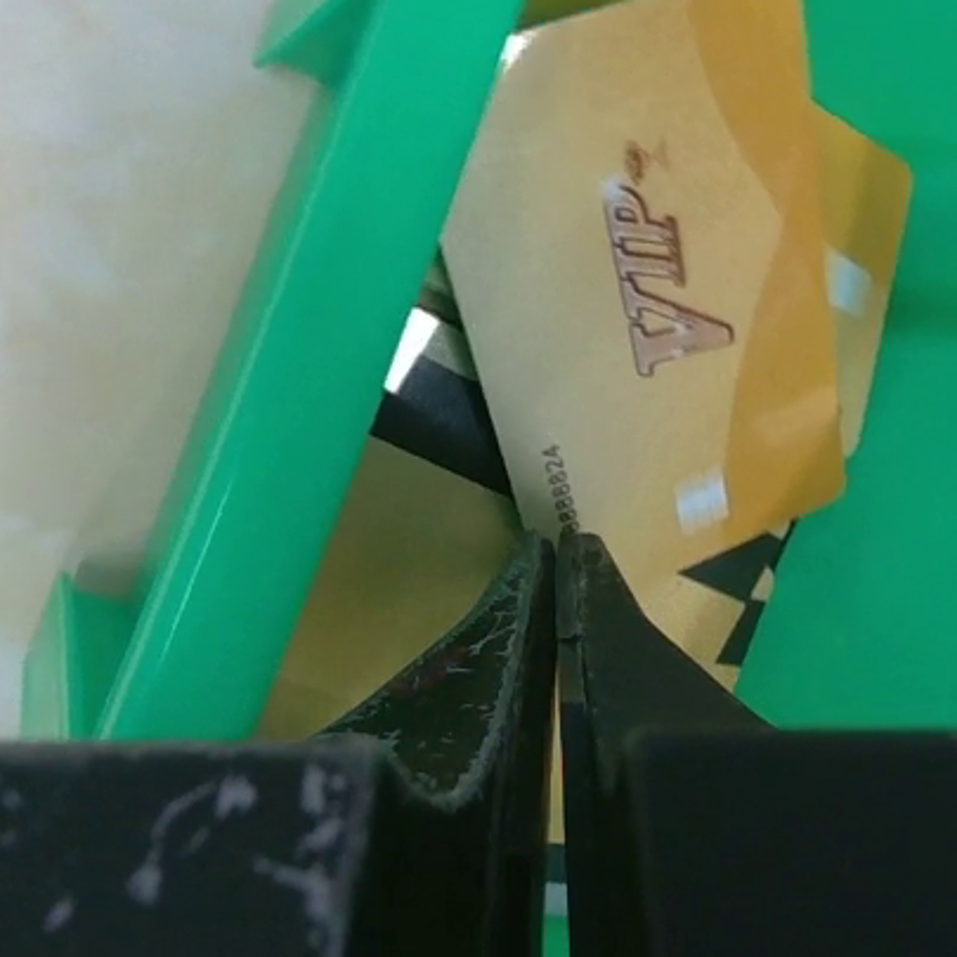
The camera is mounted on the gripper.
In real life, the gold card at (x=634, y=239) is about 8.0 cm long.
